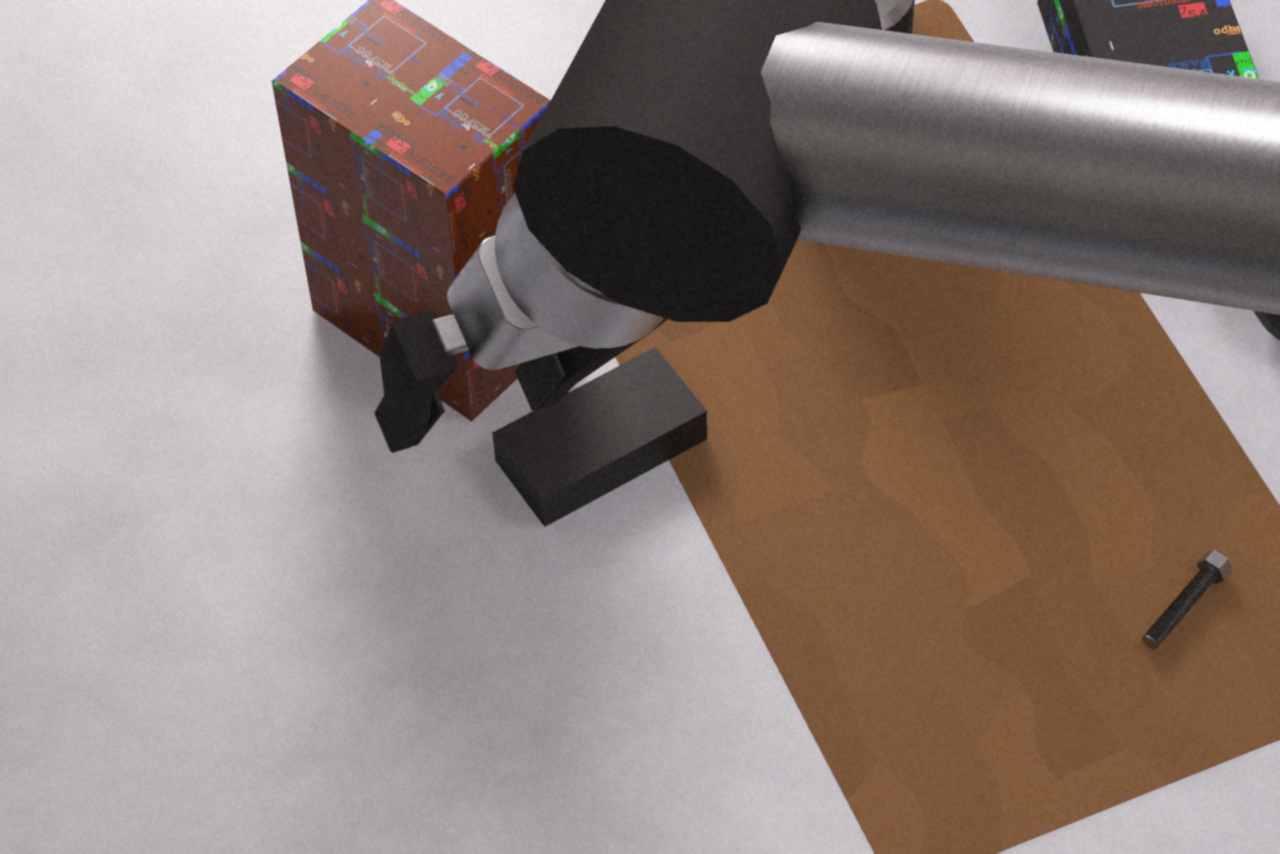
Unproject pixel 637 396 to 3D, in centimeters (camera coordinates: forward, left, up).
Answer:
(134.0, 0.1, 1.4)

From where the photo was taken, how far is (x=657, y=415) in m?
1.334

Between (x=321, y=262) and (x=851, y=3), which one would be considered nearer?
(x=851, y=3)

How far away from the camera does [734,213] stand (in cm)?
90.8

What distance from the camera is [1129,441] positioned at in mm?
1348

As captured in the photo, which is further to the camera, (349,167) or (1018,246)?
(349,167)

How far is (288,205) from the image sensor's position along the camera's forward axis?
4.714 ft

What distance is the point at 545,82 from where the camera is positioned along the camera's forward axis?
1.479 m

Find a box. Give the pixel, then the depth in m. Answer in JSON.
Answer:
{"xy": [400, 174], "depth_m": 1.244}

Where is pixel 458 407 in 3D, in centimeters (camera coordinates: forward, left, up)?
(136.0, 8.2, 0.9)

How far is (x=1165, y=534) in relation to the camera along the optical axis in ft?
4.328

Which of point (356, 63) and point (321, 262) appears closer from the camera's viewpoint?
point (356, 63)

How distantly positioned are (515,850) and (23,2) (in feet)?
1.787

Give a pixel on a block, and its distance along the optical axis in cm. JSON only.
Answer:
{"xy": [600, 436], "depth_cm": 132.8}

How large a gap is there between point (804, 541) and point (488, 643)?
14.7 centimetres

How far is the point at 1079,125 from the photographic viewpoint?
0.880 metres

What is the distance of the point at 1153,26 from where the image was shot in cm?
141.5

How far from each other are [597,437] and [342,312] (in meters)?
0.140

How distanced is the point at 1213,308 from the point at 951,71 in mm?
521
